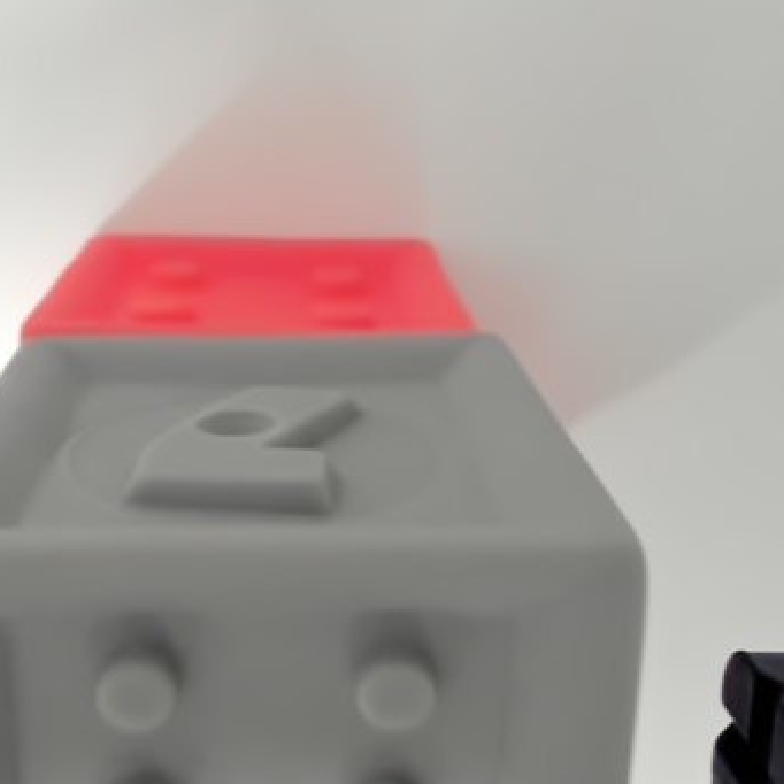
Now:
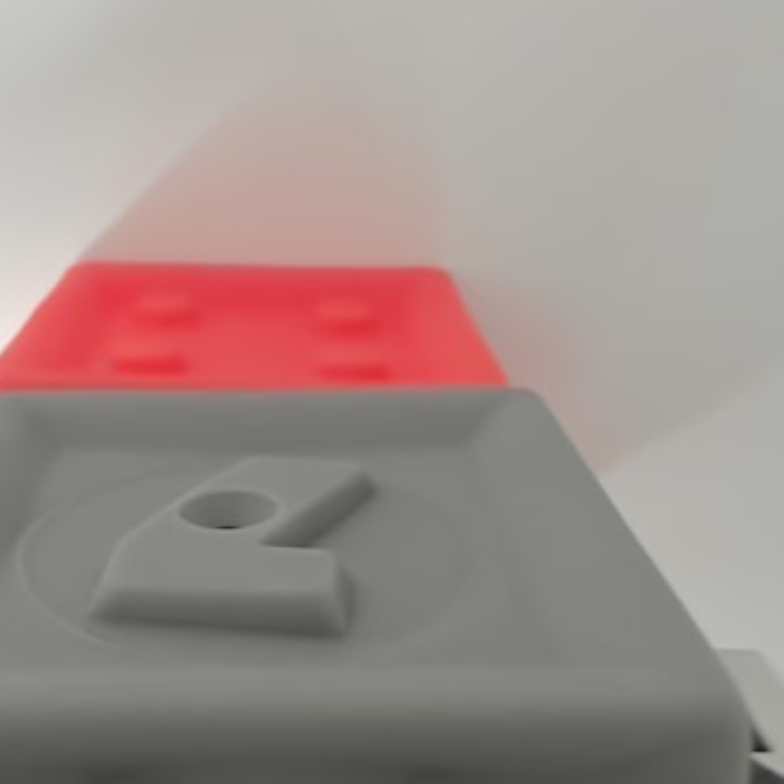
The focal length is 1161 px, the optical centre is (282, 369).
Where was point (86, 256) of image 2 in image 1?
[103, 228]
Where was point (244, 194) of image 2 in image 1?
[247, 173]
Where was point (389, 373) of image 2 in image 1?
[375, 325]
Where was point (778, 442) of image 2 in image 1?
[730, 399]
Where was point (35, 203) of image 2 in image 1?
[58, 181]
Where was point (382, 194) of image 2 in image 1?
[371, 173]
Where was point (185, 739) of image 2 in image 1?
[203, 584]
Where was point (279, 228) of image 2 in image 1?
[278, 204]
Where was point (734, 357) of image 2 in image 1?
[690, 321]
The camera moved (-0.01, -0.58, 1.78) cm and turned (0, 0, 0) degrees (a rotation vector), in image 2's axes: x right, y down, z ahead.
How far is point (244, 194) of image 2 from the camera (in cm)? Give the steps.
Match in image 1: (247, 173)
Lens distortion: small
With the camera's turn undone = (247, 173) rotated by (0, 0, 0) degrees = (247, 173)
Disparity in y = 173 − 194 = -21 px
Pixels from centre = 173 − 369 = -196 px
Depth = (focal length × move down − pixels from centre × move ahead) / disparity = (1161 × (-0.58) − (-196) × 1.78) / (-21) = (-673.38 − (-348.88)) / (-21) = -324.5 / (-21) = 15.5 cm
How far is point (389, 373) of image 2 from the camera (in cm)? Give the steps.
Match in image 1: (375, 325)
Lens distortion: small
With the camera's turn undone = (375, 325) rotated by (0, 0, 0) degrees = (375, 325)
Disparity in y = 325 − 373 = -48 px
Pixels from centre = 325 − 369 = -44 px
Depth = (focal length × move down − pixels from centre × move ahead) / disparity = (1161 × (-0.58) − (-44) × 1.78) / (-48) = (-673.38 − (-78.32)) / (-48) = -595.06 / (-48) = 12.4 cm
